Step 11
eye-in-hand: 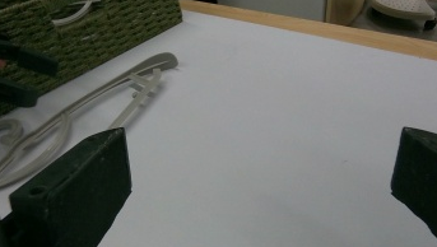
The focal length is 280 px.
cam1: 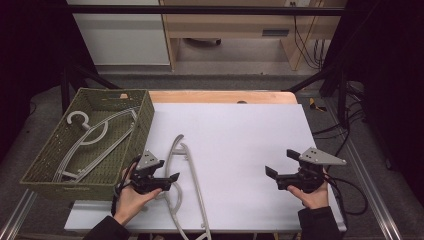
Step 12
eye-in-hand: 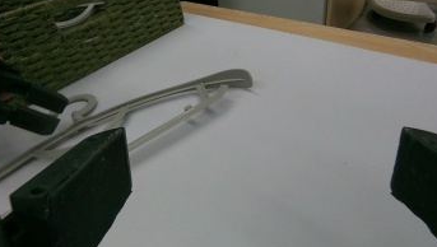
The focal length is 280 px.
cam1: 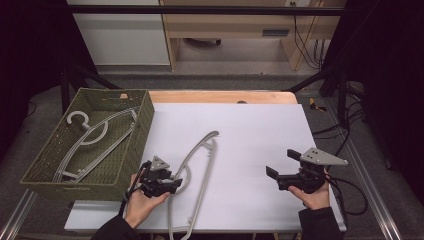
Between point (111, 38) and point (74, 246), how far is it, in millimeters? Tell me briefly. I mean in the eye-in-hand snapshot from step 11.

Going straight from point (74, 246) to point (111, 38) covers 469 millimetres.

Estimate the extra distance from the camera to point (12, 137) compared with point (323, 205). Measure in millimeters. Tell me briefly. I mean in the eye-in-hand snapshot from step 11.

The extra depth of point (12, 137) over point (323, 205) is 136 millimetres.

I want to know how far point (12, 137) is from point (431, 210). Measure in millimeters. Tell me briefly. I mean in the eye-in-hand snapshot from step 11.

From point (12, 137) to point (431, 210) it is 430 millimetres.

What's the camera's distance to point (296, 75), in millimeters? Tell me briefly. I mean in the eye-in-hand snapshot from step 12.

The camera depth at point (296, 75) is 377 millimetres.

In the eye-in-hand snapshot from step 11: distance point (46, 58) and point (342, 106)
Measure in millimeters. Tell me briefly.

From point (46, 58) to point (342, 106) it is 351 millimetres.

